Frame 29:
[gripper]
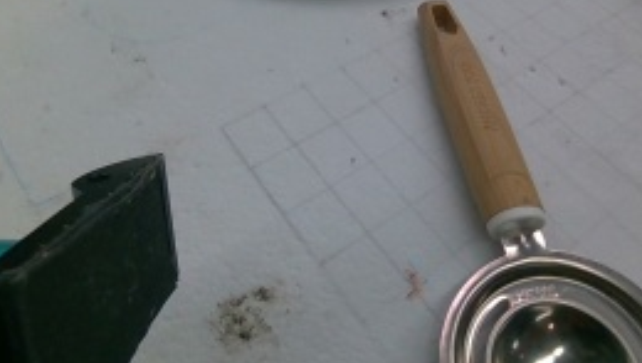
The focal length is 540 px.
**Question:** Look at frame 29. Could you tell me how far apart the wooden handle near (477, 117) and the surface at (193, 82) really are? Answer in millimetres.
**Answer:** Estimated: 119 mm.

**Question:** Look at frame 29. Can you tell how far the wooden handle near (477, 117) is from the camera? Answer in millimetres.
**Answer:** 196 mm, roughly.

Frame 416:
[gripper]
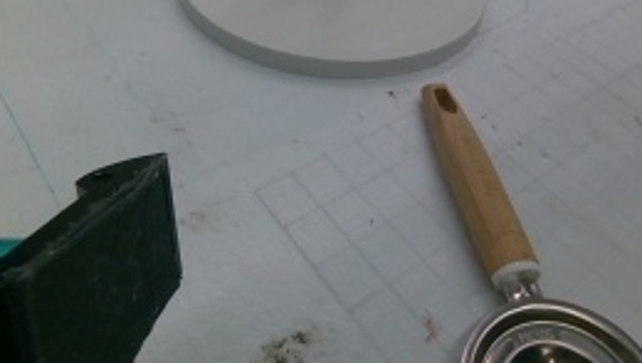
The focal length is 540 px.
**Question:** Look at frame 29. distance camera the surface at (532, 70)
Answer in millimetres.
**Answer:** Approximately 234 mm.

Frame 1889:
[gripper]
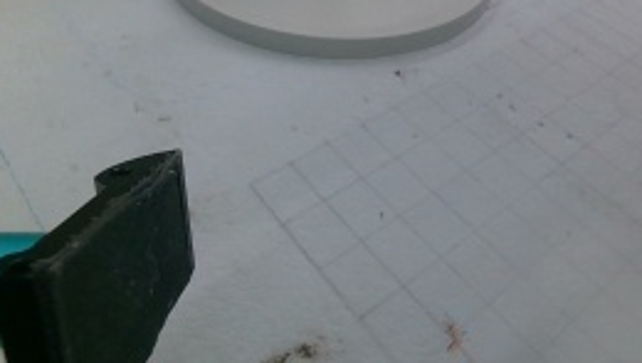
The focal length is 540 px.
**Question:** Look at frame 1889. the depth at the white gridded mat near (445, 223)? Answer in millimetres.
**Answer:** I'd say 212 mm.

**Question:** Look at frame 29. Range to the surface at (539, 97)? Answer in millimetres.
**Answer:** 225 mm from the camera.

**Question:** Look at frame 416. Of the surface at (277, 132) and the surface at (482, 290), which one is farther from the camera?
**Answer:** That's the surface at (277, 132).

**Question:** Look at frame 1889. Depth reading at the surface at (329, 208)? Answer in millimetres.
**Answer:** It's about 215 mm away.

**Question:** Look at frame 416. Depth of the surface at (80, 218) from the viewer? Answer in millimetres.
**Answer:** 70 mm from the camera.

